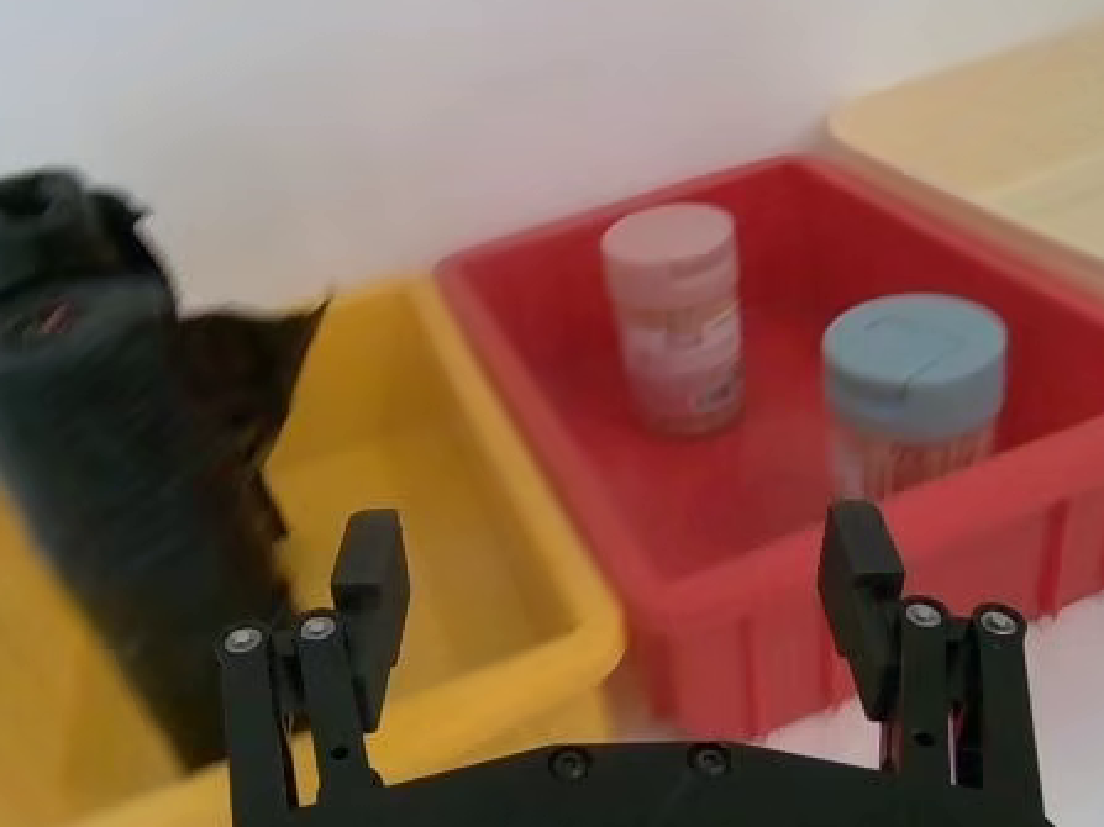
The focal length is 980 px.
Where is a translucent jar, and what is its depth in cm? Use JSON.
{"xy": [673, 272], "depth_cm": 35.8}
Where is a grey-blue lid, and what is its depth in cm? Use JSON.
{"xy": [915, 364], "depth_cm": 27.5}
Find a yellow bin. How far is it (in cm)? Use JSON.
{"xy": [25, 754], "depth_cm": 28.2}
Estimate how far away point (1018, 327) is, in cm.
33.1
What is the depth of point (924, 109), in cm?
49.8
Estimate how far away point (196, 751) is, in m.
0.238
